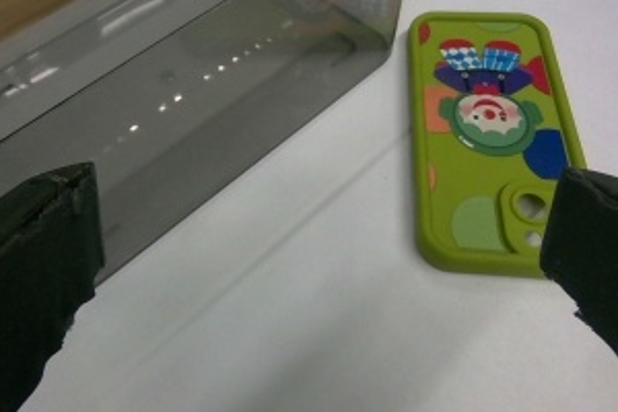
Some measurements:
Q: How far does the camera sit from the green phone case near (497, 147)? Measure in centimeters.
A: 21.0 centimeters
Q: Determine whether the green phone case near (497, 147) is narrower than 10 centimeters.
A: Yes
